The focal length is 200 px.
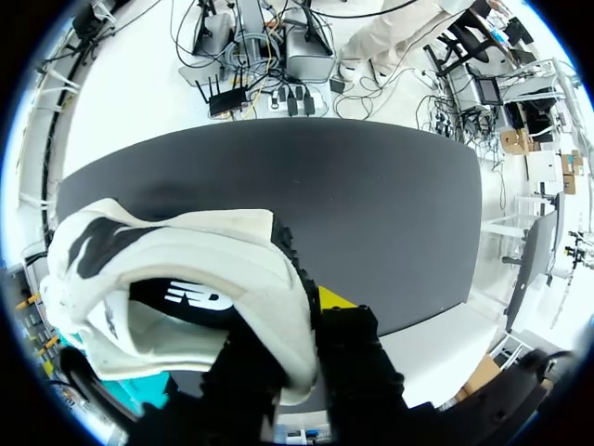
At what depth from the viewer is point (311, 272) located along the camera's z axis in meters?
0.292

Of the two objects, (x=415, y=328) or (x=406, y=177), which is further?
(x=415, y=328)

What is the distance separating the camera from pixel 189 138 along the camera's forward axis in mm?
252

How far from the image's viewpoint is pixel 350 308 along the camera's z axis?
88 millimetres

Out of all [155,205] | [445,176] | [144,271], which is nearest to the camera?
[144,271]

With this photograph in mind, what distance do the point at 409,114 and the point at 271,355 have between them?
4.774 ft

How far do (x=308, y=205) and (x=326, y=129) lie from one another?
11.9 centimetres

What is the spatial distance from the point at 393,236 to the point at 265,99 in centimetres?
90.8

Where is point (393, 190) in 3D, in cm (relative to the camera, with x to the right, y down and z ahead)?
(14.5, -4.2, 29.4)

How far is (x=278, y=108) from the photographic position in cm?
85.0

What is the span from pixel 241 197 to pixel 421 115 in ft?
4.631

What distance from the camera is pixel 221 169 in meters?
0.262

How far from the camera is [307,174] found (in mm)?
277

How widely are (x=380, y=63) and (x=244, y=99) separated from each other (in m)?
0.897

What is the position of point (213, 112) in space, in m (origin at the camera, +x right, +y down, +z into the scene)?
(-0.459, -0.527, 0.819)

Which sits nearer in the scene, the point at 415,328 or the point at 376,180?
the point at 376,180

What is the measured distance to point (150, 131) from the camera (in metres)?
0.886

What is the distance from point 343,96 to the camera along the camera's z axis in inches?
39.67

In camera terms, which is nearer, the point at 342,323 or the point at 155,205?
the point at 342,323

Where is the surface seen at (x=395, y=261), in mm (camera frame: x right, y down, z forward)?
(160, 78, 307)

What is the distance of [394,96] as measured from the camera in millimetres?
1043

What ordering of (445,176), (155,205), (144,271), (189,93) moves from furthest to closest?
(189,93), (445,176), (155,205), (144,271)

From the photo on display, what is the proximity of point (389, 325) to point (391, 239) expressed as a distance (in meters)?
0.186
